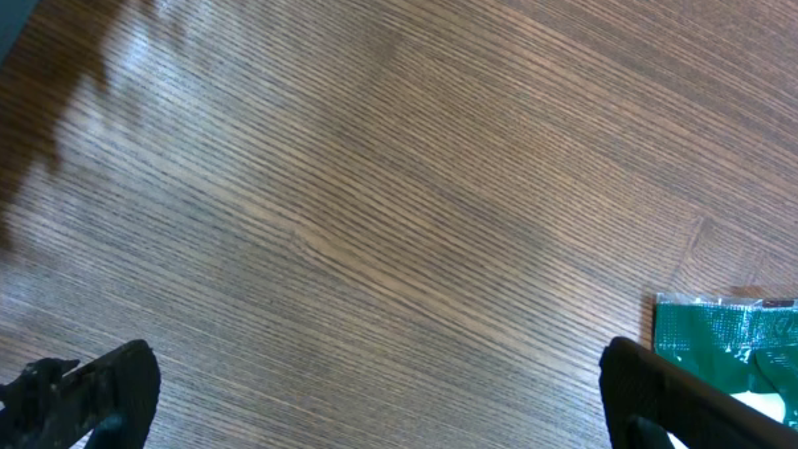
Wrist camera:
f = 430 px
<question>Need depth of the package from the camera. No need to be exact.</question>
<answer>8 inches</answer>
<question>Which side of the fingers is the package on, and how far over? No need to be exact.</question>
<answer>right by 7 inches</answer>
